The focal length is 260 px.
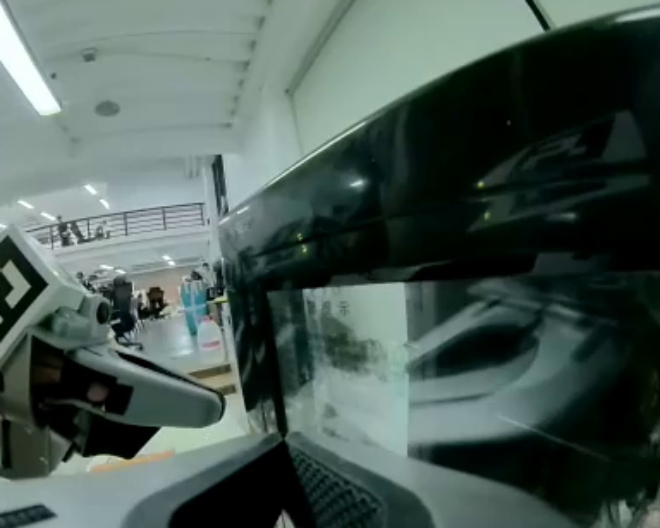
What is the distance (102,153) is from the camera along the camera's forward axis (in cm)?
210.4

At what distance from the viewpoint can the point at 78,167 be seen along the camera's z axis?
6.620ft

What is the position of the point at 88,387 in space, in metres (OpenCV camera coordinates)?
(-0.163, 0.080, 0.116)

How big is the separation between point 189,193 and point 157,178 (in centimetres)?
109.2

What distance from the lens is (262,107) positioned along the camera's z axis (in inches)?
81.12

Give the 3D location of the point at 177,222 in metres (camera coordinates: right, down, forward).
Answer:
(-4.332, -1.318, 6.734)

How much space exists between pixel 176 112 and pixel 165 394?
9.976 feet

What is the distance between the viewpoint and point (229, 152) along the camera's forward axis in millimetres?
2882

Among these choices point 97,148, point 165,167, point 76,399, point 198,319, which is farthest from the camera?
point 165,167

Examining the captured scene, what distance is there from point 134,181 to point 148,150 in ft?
17.31

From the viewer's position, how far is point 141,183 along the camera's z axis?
627.6cm

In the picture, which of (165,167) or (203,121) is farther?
(165,167)

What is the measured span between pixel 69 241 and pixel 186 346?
6758 mm

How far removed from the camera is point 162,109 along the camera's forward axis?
6.923ft

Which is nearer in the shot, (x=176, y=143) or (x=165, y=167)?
(x=176, y=143)

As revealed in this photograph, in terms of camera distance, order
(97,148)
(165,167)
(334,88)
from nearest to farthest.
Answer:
(334,88), (97,148), (165,167)

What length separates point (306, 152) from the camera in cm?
194.2

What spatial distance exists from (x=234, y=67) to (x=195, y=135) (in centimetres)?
101.7

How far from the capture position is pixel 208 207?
269.79 inches

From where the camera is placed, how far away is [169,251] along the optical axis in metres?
6.54

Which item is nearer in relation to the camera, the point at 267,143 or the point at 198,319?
the point at 267,143

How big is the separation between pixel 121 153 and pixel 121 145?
0.10 metres

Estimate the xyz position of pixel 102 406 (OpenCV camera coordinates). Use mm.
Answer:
(-154, 94, 118)
